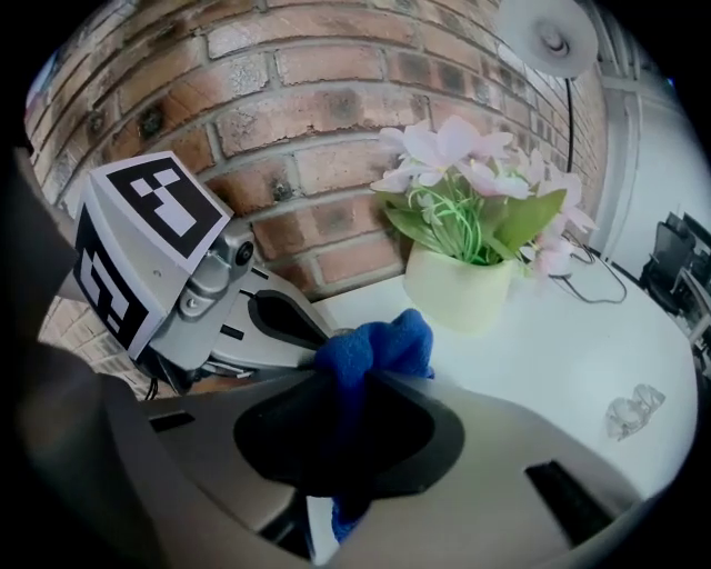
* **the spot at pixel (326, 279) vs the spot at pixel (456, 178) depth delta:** 4.9in
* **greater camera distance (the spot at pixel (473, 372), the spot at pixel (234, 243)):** The spot at pixel (473, 372)
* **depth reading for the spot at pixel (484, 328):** 6.2in
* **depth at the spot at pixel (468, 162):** 4.5in
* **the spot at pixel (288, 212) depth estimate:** 6.7in
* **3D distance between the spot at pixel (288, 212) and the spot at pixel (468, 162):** 7.4in
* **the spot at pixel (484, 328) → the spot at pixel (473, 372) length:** 2.3in
